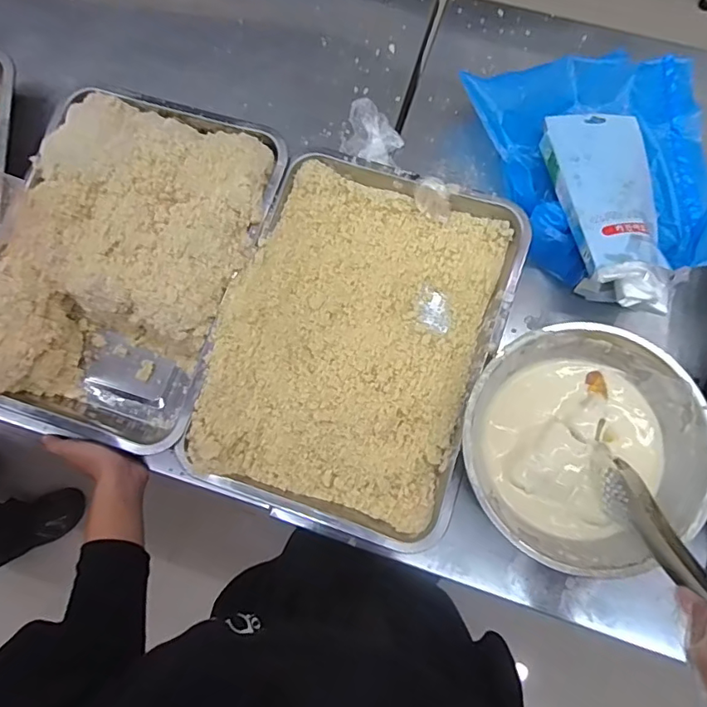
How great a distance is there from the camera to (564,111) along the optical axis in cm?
61.5

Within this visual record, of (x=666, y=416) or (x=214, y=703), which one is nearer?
(x=214, y=703)

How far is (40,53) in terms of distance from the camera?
64.9cm

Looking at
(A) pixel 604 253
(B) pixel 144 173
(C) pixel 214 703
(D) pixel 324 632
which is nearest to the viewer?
(C) pixel 214 703

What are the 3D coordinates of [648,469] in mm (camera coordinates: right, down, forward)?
(300, 118, 528)

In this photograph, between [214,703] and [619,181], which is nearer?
[214,703]

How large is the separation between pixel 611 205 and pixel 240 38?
509mm

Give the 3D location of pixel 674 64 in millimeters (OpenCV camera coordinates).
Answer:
(393, -355, 635)

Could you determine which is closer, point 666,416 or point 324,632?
point 324,632

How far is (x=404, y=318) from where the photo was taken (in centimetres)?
57.8

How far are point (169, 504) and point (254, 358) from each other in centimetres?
100.8

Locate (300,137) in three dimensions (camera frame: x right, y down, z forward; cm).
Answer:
(-6.5, -26.6, 63.7)

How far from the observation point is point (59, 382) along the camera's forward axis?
573 mm

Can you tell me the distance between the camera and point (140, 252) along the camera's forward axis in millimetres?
545

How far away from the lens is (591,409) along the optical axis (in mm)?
531

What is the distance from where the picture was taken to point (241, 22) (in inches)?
26.64

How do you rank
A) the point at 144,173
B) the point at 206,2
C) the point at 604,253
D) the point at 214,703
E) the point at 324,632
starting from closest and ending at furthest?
the point at 214,703
the point at 324,632
the point at 604,253
the point at 144,173
the point at 206,2

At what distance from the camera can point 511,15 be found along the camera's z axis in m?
0.666

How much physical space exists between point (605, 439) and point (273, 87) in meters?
0.572

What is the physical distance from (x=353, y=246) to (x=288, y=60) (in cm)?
27.9

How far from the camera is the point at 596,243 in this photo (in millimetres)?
516

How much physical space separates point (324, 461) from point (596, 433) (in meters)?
0.277

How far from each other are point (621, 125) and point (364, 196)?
29.8cm
